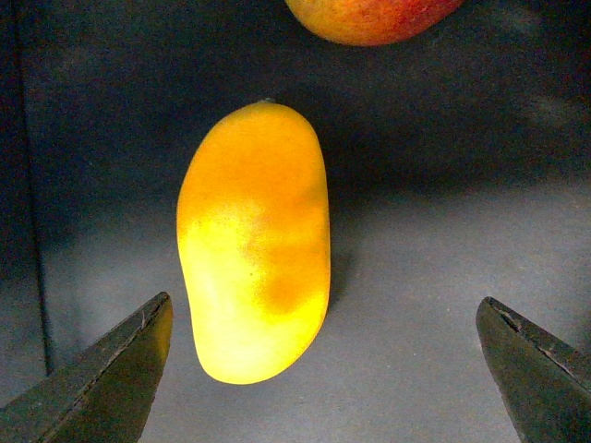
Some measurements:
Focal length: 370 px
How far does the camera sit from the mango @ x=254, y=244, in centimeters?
It's roughly 12.3 cm from the lens.
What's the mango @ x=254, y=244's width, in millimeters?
Just about 57 mm.
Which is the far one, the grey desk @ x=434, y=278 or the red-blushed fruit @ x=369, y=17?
Probably the grey desk.
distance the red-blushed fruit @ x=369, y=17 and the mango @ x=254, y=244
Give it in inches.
I get 3.5 in.
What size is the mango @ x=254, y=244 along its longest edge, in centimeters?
About 10.9 cm, I think.
